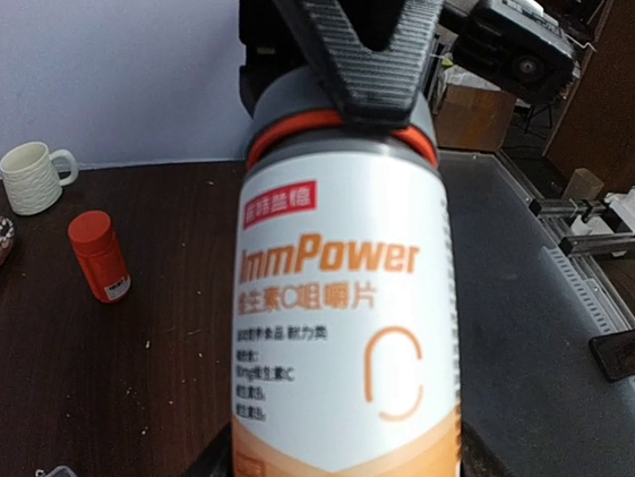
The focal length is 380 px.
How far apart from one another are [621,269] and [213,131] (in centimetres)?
88.2

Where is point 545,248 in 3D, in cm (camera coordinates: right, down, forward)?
(41.4, 1.7, 61.0)

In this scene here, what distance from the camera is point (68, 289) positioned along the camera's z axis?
1.404 ft

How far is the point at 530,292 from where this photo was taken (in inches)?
20.63

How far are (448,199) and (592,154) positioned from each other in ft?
7.84

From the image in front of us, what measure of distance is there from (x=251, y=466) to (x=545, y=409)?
46.3 centimetres

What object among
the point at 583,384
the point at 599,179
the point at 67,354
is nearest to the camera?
the point at 67,354

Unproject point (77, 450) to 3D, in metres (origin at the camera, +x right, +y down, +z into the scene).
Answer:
(-0.245, 0.209, 0.292)

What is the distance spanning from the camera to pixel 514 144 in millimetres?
2773

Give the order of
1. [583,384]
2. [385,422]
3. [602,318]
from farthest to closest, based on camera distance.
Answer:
[602,318] > [583,384] > [385,422]

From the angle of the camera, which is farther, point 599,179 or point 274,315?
point 599,179

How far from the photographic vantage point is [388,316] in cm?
6.5

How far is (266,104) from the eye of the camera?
0.299 feet

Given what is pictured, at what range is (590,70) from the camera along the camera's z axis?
211.6 cm

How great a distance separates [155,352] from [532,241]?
628 mm

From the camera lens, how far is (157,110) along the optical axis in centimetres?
61.9

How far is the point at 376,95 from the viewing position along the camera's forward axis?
72 millimetres

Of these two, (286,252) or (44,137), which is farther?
(44,137)

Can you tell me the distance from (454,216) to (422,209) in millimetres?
600

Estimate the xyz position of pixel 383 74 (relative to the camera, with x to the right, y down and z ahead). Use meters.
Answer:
(0.013, -0.034, 0.073)

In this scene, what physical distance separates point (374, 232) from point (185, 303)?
0.42 meters

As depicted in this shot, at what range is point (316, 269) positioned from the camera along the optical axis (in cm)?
6.9

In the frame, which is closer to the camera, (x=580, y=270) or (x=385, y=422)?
(x=385, y=422)
